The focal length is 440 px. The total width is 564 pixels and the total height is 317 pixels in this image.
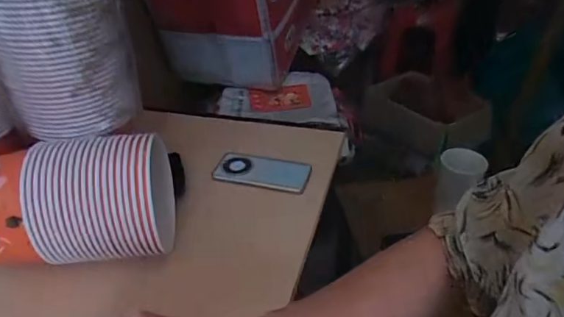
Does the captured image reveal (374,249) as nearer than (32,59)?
No

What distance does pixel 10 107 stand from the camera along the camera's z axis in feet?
1.955

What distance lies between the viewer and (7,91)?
1.909 ft

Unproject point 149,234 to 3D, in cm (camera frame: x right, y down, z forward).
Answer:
(-17.8, 10.2, 57.1)

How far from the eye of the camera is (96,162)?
1.800 ft

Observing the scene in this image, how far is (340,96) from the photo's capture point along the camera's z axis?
1.410m

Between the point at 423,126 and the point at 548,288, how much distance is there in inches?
57.35

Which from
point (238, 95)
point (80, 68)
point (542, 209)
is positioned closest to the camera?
point (542, 209)

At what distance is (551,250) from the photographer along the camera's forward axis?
267mm

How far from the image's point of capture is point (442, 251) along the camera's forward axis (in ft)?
1.326

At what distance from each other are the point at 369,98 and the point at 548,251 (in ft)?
4.008

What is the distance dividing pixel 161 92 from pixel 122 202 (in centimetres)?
88.4

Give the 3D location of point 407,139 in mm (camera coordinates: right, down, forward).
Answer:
(468, -71, 1655)

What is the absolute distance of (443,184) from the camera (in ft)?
2.999

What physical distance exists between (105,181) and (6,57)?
0.676ft

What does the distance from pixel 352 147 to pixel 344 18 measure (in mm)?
583

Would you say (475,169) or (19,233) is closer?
(19,233)

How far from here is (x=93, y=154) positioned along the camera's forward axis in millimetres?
547

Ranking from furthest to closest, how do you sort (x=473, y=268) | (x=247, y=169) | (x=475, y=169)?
(x=475, y=169)
(x=247, y=169)
(x=473, y=268)

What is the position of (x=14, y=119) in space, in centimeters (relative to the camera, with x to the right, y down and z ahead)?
(-38.2, -5.6, 60.7)

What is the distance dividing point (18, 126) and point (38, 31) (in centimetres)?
15.5

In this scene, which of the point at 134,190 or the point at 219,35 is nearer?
the point at 134,190

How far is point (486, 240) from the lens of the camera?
1.195ft
